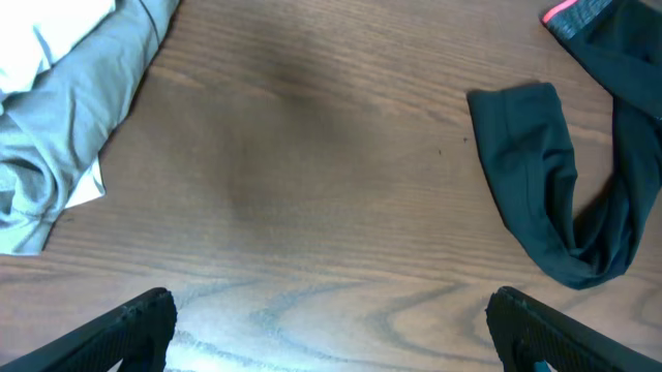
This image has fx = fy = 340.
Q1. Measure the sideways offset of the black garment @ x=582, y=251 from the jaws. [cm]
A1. right by 27.7

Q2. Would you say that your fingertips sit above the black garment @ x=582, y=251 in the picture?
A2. no

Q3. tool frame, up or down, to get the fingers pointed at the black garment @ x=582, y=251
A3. down

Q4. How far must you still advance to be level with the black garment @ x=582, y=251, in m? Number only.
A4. 0.230

